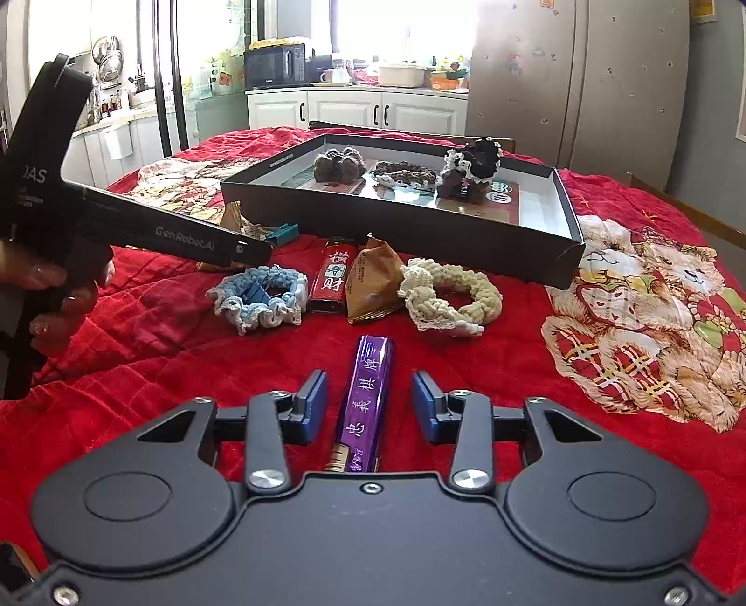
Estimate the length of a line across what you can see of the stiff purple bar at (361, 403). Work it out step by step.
Actual size ≈ 1.8 cm
Edge pixels: (343, 401), (384, 406)
Apparent size = √((384 − 343)² + (406 − 401)²) = 41 px
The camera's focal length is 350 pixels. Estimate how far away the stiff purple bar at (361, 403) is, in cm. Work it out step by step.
Distance from the camera = focal length × actual size ÷ apparent size = 350 × 1.8 ÷ 41 = 15.4 cm
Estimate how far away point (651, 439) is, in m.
0.13
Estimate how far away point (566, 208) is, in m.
0.28
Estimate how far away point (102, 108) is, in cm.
241.0
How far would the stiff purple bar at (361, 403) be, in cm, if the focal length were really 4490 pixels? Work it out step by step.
Distance from the camera = focal length × actual size ÷ apparent size = 4490 × 1.8 ÷ 41 = 197.1 cm
